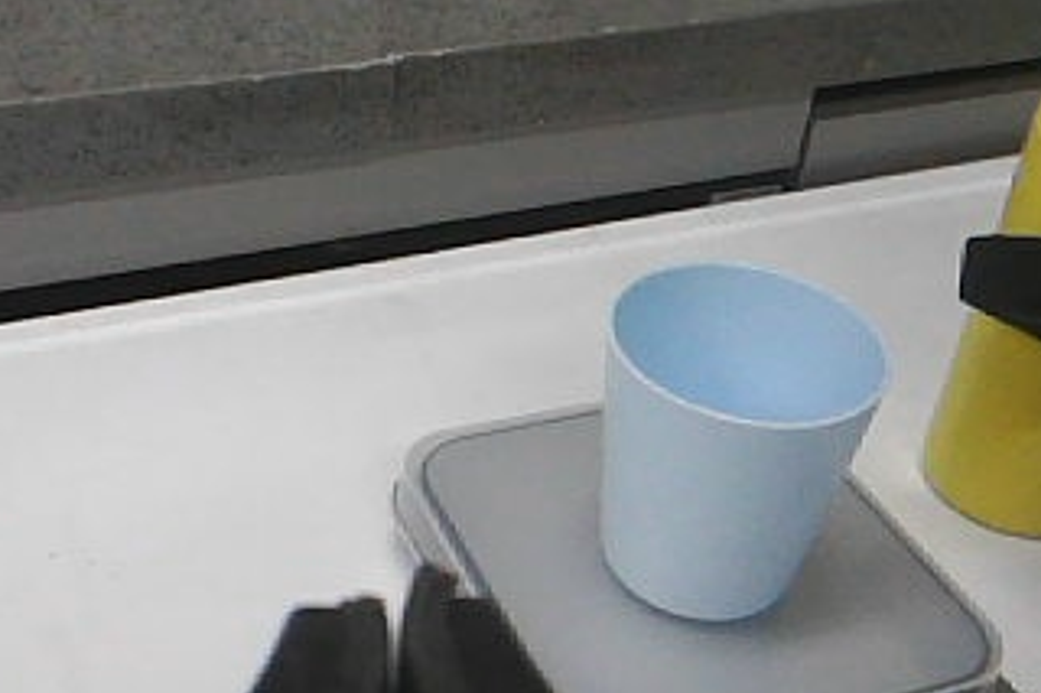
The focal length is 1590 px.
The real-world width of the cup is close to 6.6 cm.
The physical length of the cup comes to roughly 10.0 cm.
